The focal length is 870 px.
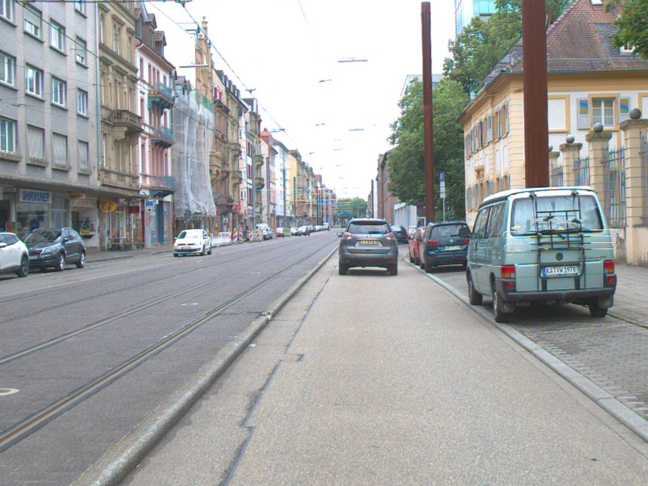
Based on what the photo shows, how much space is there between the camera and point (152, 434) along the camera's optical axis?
606 centimetres

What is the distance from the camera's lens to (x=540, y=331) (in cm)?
1256

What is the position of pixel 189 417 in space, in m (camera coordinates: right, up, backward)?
(-1.06, -1.31, -7.03)

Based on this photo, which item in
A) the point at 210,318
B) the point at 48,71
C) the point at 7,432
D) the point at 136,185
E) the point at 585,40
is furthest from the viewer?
the point at 136,185

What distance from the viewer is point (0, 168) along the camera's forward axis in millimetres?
40589

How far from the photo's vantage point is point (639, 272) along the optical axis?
21357 mm

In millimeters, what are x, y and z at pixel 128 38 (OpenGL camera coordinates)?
(-13992, 13972, -63406)

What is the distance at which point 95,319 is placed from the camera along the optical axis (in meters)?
14.0

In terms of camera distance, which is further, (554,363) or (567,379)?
(554,363)

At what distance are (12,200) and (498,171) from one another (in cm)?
2354

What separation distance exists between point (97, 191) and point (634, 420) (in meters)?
45.9

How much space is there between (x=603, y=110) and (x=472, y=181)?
14.6 metres

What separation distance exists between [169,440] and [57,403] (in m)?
1.43

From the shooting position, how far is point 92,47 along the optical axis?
54.8 m

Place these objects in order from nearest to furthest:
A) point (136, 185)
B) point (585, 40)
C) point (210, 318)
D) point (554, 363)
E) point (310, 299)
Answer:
point (554, 363) < point (210, 318) < point (310, 299) < point (585, 40) < point (136, 185)

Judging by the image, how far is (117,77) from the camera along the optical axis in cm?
6015

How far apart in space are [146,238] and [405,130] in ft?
67.5

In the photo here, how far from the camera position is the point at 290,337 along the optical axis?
1221cm

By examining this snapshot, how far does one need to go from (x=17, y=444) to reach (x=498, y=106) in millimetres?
38958

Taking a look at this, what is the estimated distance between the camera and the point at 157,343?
427 inches

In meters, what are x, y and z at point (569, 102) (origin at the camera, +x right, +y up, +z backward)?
(11.10, 6.07, -38.81)

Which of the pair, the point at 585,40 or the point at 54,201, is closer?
the point at 585,40

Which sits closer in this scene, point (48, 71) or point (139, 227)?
point (48, 71)
